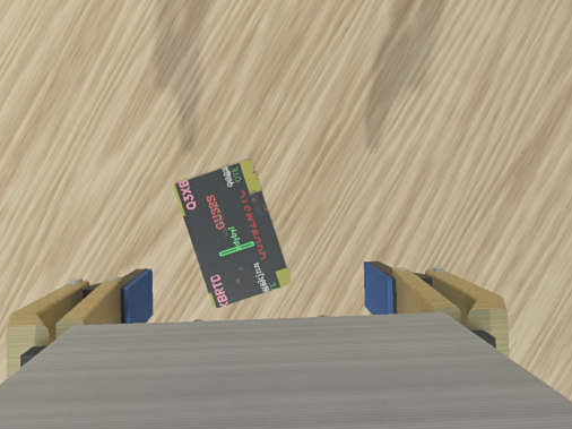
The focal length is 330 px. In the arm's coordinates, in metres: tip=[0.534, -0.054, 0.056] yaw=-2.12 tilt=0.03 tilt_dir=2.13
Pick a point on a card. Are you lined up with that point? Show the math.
Card: at (232, 233)
Where the gripper would land: (259, 259)
Offset right in the image ≈ -0.017 m
Offset up in the image ≈ 0.016 m
Image right, in the arm's axes = (cos(yaw), sin(yaw)) = (cos(-2.12), sin(-2.12)) = (-0.522, -0.853)
Image up, in the arm's axes = (-sin(yaw), cos(yaw)) = (0.853, -0.522)
Move = offset right · image right + offset up · image up = -0.017 · (-0.522, -0.853) + 0.016 · (0.853, -0.522) = (0.023, 0.006) m
New position = tip + move = (0.534, -0.054) + (0.023, 0.006) = (0.557, -0.048) m
Distance to move = √(0.023² + 0.006²) = 0.024 m
Lined up (within 0.02 m)? 0.024 ≥ 0.02, so no
